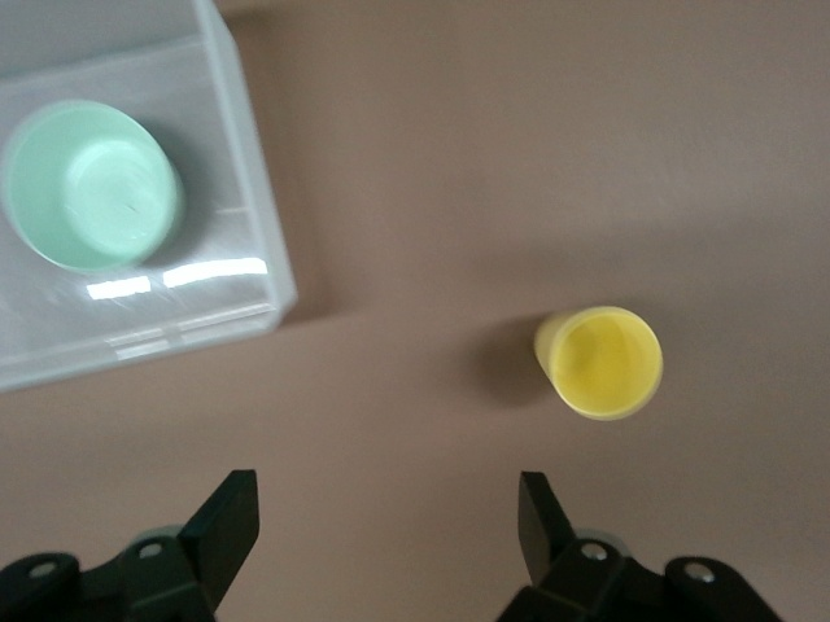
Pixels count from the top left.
> As seen from the camera, a string stretched from the gripper to the cup at (598,353) would run in which direction, right or left?
right
> If the camera had to dodge the mint-green bowl at (94,197), which way should it dodge, right or left?
right
> Suppose a toy car drives from the mint-green bowl at (94,197) straight to the photo's left side. Does it have to cross the middle of the photo?
no
